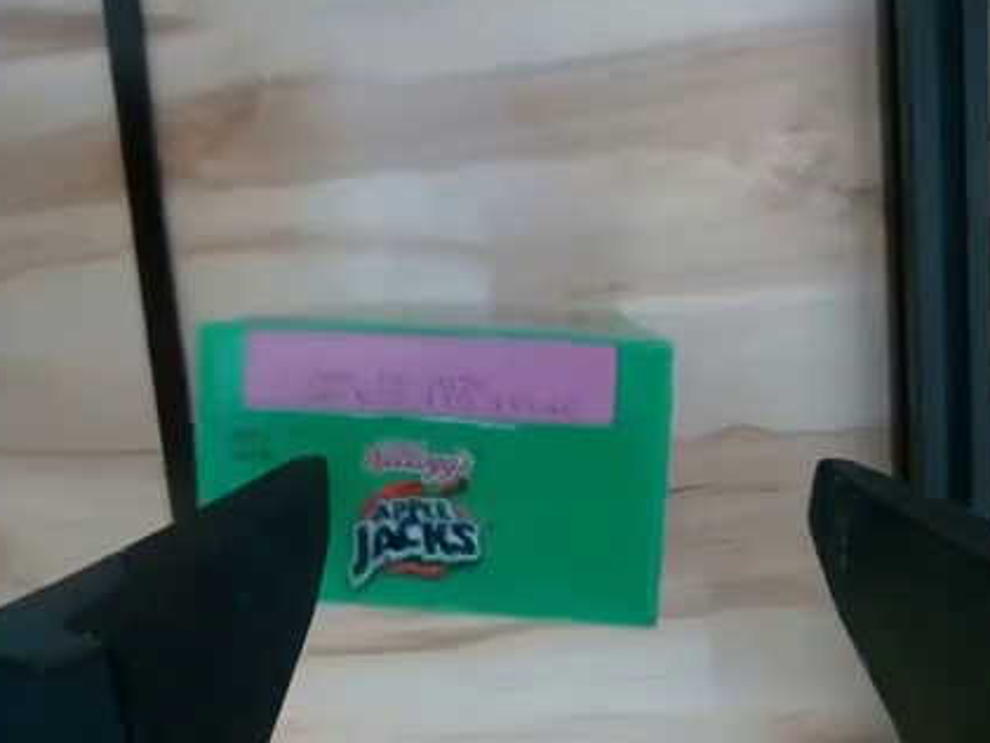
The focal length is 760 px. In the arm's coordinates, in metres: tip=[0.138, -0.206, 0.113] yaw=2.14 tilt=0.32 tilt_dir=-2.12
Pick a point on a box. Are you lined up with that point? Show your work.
Box: pixel (452, 476)
Where the gripper would land: (578, 485)
Gap right in the picture ≈ -0.018 m
Gap up in the picture ≈ 0.001 m
Picture right, in the arm's axes = (cos(yaw), sin(yaw)) = (cos(2.14), sin(2.14)) = (-0.539, 0.842)
Picture up, in the arm's axes = (-sin(yaw), cos(yaw)) = (-0.842, -0.539)
Move = gap right · picture right + gap up · picture up = -0.018 · (-0.539, 0.842) + 0.001 · (-0.842, -0.539) = (0.009, -0.016) m
Target = tip + move = (0.138, -0.206) + (0.009, -0.016) = (0.147, -0.222) m
Length of the move = √(0.009² + (-0.016)²) = 0.018 m
Lined up (within 0.02 m)? 0.018 < 0.02, so yes
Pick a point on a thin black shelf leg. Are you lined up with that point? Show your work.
Thin black shelf leg: pixel (132, 170)
Where the gripper would land: (578, 485)
Gap right in the picture ≈ -0.146 m
Gap up in the picture ≈ 0.069 m
Picture right, in the arm's axes = (cos(yaw), sin(yaw)) = (cos(2.14), sin(2.14)) = (-0.539, 0.842)
Picture up, in the arm's axes = (-sin(yaw), cos(yaw)) = (-0.842, -0.539)
Move = gap right · picture right + gap up · picture up = -0.146 · (-0.539, 0.842) + 0.069 · (-0.842, -0.539) = (0.021, -0.160) m
Target = tip + move = (0.138, -0.206) + (0.021, -0.160) = (0.159, -0.366) m
Length of the move = √(0.021² + (-0.160)²) = 0.161 m
Lined up (within 0.02 m)? 0.161 ≥ 0.02, so no
